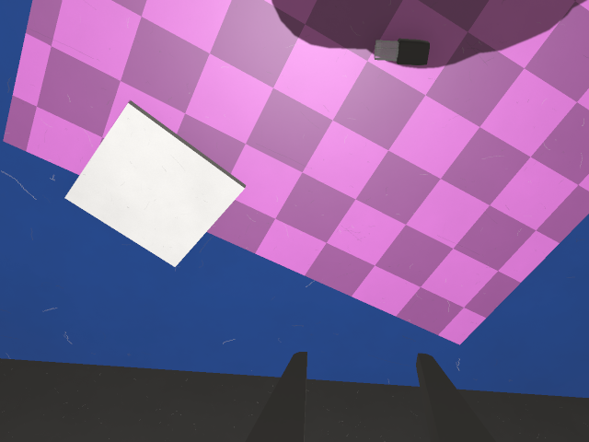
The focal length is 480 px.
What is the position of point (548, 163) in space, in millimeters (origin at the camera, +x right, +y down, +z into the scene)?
(196, -44, 355)

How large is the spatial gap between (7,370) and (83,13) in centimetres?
59.1

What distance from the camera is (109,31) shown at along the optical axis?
0.332 metres

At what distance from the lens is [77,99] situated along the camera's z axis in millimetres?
359

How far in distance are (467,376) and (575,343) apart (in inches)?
4.31

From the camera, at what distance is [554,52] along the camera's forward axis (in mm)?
314

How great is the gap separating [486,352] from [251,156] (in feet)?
0.988

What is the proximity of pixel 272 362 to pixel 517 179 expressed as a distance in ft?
0.961

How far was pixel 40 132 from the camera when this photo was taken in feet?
1.230

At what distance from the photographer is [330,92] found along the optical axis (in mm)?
341

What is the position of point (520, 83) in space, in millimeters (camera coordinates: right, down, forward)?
(160, -97, 326)

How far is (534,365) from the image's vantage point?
0.467m

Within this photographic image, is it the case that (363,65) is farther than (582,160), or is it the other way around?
(582,160)

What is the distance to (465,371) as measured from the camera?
478 mm

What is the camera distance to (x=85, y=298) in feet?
1.512

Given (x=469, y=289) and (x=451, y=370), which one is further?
(x=451, y=370)

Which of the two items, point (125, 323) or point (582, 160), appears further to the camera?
point (125, 323)
